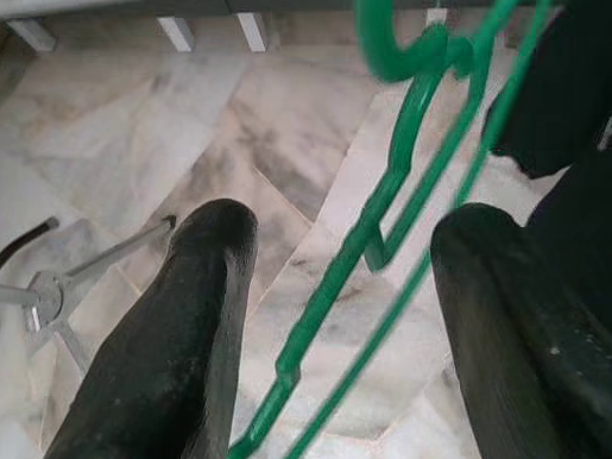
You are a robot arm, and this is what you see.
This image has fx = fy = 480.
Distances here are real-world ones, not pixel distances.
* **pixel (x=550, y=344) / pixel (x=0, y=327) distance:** 45 in
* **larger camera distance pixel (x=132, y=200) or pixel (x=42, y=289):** pixel (x=132, y=200)
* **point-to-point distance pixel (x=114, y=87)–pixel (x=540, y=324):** 48 in
